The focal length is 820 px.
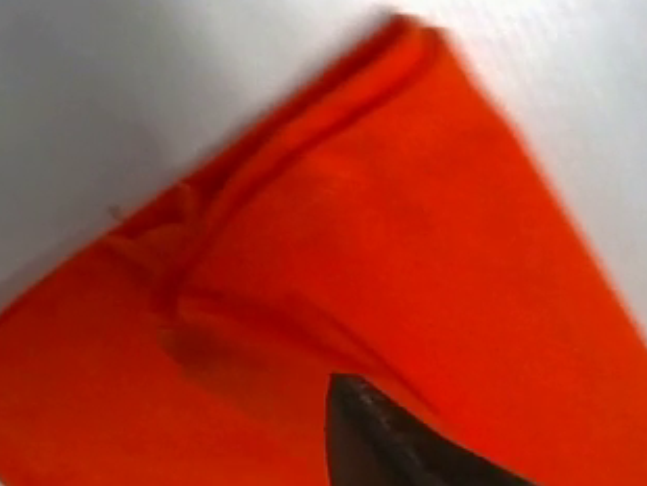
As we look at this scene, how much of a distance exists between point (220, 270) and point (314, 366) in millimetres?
44

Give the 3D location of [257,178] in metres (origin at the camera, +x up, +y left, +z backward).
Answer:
(0.018, 0.019, -0.228)

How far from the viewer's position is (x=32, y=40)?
20.7cm

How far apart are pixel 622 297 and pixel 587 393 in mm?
33

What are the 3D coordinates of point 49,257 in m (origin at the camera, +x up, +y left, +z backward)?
(-0.004, 0.080, -0.231)

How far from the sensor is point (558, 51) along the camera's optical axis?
0.229 m

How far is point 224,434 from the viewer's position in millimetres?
261

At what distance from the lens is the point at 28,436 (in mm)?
251

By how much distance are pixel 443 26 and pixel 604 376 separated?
123 millimetres

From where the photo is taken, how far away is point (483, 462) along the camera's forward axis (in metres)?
0.103

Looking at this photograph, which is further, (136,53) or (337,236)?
(337,236)

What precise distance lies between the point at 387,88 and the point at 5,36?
10.1 cm

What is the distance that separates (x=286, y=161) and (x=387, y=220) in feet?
0.111

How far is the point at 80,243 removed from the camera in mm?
231

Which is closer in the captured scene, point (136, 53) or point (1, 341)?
point (136, 53)

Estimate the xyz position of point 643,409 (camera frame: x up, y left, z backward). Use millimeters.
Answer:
(-54, -101, -279)

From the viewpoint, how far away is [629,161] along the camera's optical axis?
0.245 metres

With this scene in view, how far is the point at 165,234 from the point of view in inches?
9.08

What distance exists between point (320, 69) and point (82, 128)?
2.57 inches

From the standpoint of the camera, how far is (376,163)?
0.231 metres
